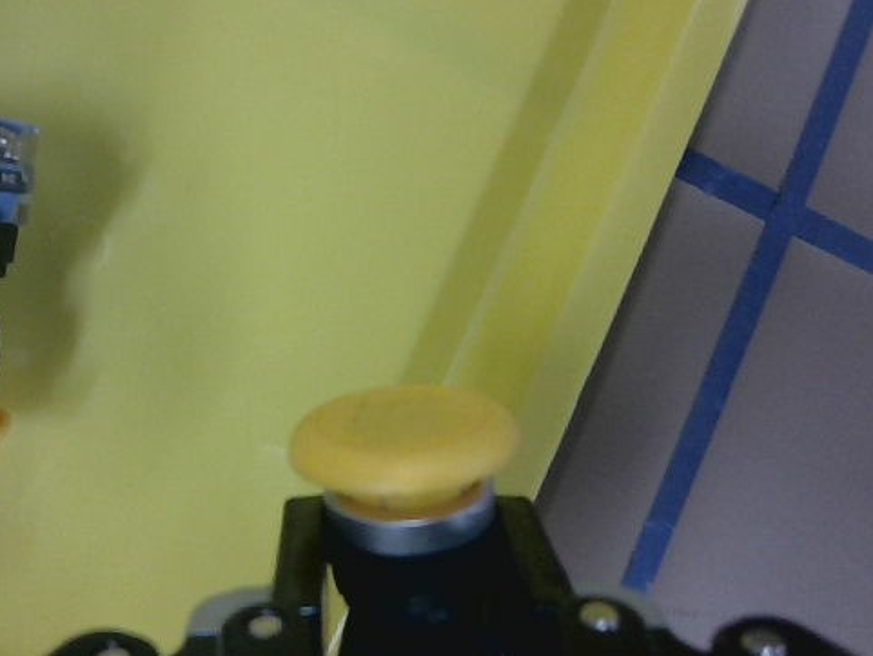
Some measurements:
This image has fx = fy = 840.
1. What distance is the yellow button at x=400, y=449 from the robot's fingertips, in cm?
2.5
